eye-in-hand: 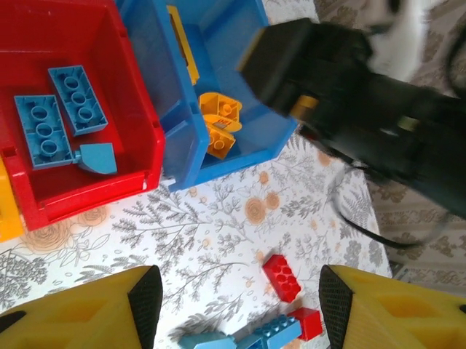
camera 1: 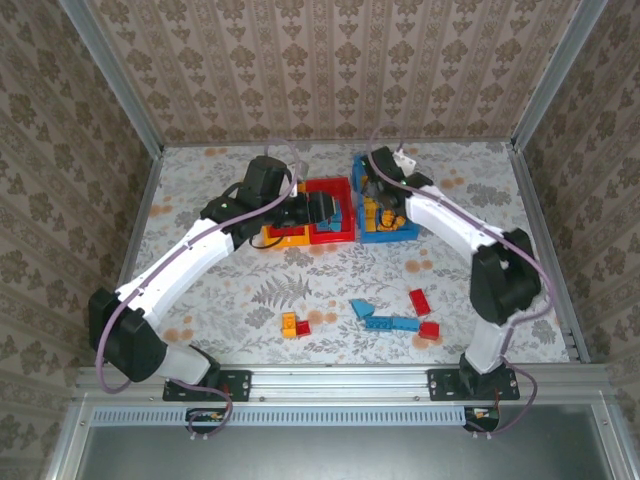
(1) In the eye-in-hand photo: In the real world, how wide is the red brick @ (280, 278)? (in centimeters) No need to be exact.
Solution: 3 cm
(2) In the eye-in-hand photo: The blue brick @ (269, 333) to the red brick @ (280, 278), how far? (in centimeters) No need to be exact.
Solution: 7 cm
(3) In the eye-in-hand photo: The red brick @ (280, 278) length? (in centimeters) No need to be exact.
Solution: 7 cm
